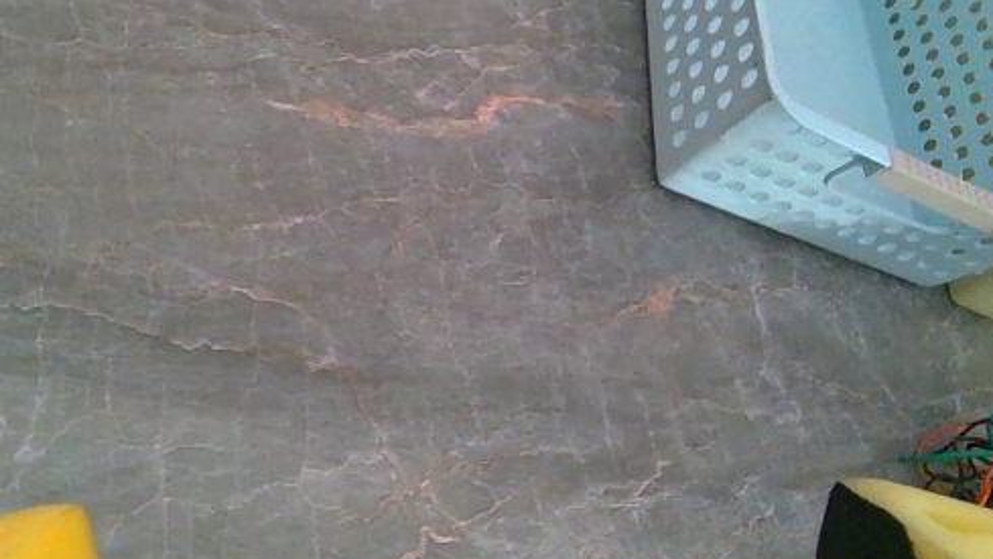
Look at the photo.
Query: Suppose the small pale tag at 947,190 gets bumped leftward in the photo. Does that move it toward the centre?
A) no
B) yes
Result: B
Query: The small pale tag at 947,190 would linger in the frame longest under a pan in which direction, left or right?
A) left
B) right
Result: B
